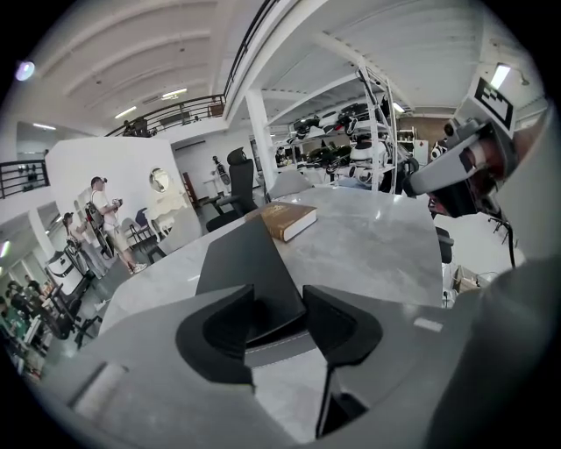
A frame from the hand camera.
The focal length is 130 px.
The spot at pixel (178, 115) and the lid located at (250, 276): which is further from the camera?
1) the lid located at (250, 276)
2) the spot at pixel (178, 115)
2
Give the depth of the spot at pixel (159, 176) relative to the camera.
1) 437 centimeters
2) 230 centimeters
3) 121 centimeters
2
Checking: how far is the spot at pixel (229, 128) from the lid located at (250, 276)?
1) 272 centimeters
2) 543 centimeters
2
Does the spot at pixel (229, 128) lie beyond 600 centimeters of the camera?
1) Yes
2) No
2
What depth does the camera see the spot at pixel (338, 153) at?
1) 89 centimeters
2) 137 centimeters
2
